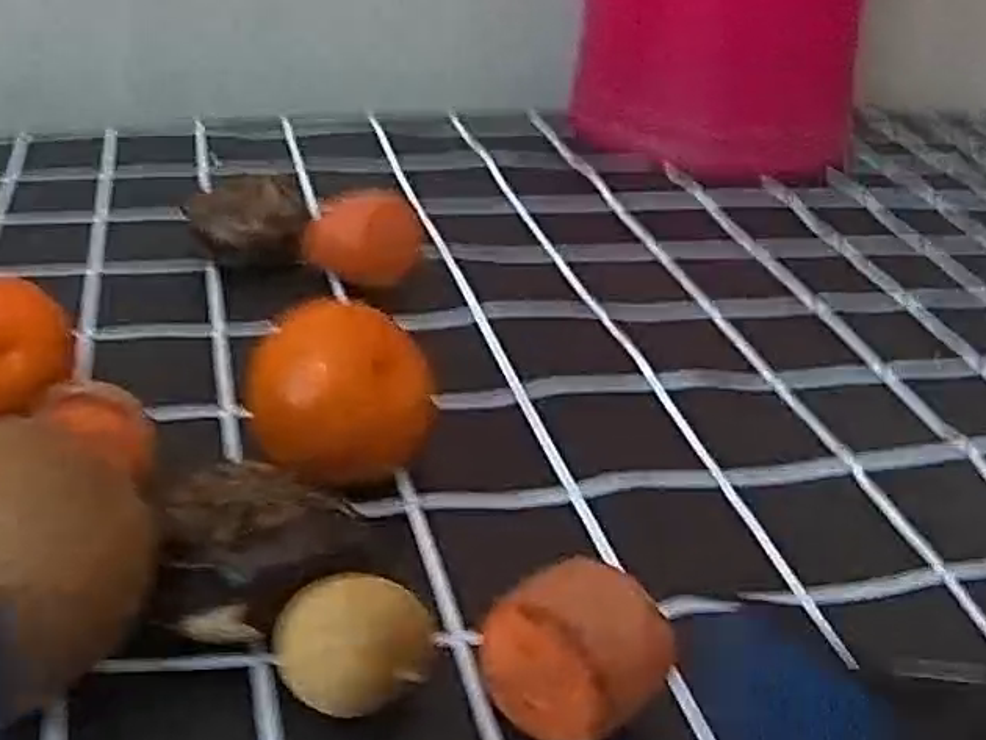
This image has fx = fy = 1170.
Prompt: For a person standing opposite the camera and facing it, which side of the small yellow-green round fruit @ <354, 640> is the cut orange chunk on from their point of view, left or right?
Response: left

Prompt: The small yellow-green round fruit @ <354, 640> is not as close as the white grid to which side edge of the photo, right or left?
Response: right

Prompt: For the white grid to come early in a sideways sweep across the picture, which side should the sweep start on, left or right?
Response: right

